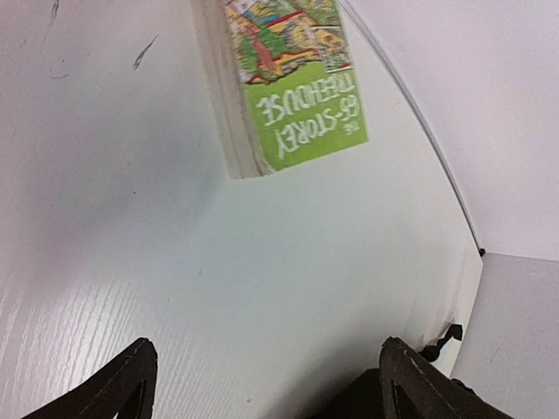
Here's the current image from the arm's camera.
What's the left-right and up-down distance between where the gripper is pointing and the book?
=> Translate 0.3 in to the right and 2.7 in up.
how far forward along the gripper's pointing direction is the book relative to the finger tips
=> Something like 5.0 in.
